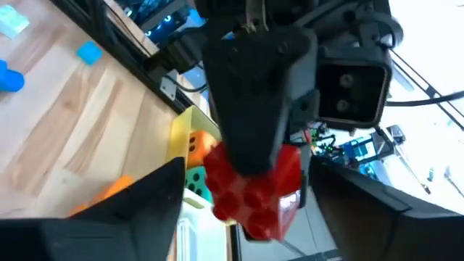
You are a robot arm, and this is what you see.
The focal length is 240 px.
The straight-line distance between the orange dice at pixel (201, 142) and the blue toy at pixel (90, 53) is 11 in.
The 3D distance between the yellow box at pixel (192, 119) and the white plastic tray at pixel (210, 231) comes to 11 in.
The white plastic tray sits 18 in from the camera.
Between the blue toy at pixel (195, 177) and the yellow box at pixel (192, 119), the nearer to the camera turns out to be the blue toy.
